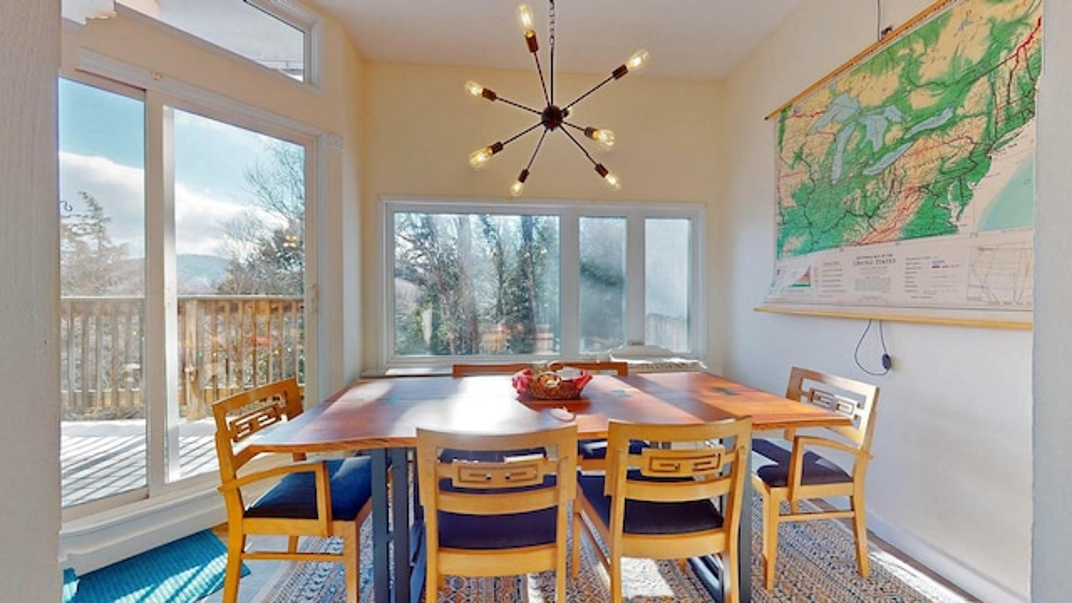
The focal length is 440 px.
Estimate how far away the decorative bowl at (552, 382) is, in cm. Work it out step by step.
Edges: (511, 380), (592, 380)
True size: about 34.4 cm
Size in pixels = 592 - 511 = 81 px
Depth = focal length * true size / size in pixels = 440 * 34.4 / 81 = 186.9 cm
